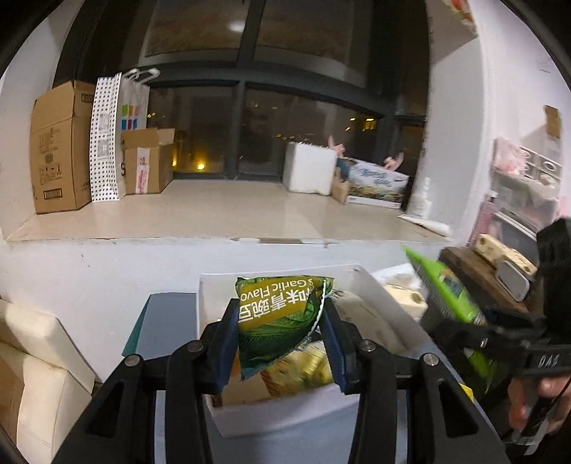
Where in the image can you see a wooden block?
(478, 271)

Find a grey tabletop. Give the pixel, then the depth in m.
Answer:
(168,321), 0.349 m

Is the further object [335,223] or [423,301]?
[335,223]

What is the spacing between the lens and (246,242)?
0.41 m

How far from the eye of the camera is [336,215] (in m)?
0.61

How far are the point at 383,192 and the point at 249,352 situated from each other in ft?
2.78

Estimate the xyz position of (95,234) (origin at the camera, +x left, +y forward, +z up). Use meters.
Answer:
(0.389, 0.339, 0.027)

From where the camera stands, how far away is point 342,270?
387 millimetres

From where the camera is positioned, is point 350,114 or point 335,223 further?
point 350,114

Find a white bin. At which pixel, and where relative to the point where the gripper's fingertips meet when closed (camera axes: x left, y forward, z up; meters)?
(371,296), offset (-0.159, 0.226, -0.053)

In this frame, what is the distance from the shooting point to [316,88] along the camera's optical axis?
729mm

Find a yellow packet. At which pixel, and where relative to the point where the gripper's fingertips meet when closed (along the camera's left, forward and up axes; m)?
[300,368], offset (-0.026, 0.131, -0.127)

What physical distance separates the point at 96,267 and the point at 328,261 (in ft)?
1.71

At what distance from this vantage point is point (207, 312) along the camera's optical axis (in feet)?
1.11

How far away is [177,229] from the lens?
0.41m

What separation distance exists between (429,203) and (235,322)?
2.842 ft

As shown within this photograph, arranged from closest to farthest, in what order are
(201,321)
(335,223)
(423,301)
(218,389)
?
(218,389)
(201,321)
(423,301)
(335,223)

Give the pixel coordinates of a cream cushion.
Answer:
[39,375]

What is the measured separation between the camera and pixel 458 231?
58.6 cm

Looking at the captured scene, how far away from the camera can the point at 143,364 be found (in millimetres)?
66

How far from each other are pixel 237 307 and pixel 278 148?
0.88m

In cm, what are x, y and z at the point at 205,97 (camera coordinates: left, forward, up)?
(30.3, 68.7, 59.4)

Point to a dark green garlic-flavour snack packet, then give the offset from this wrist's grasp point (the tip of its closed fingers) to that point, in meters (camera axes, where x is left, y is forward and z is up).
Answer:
[278, 318], offset (0.001, -0.026, 0.000)
